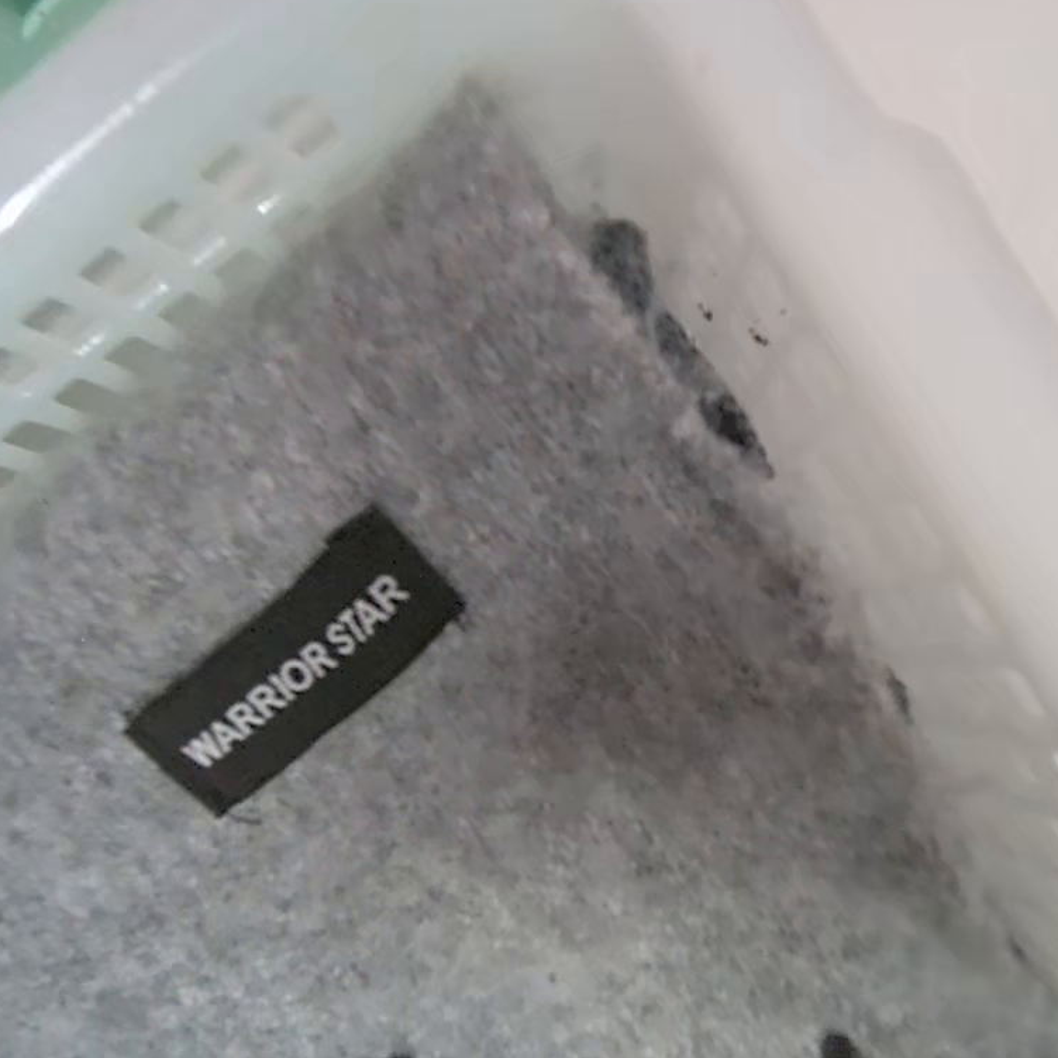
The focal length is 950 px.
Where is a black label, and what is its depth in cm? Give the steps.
Location: (369, 603)
Opposite edges: (172, 778), (421, 555)
Span in the image = √((421 - 172)² + (778 - 555)²) = 334 px
Actual span ≈ 4.8 cm
Depth = focal length · actual span / span in the image = 950 · 4.8 / 334 = 13.7 cm
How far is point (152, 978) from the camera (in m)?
0.143
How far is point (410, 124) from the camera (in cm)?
12.4
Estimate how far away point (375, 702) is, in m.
0.131
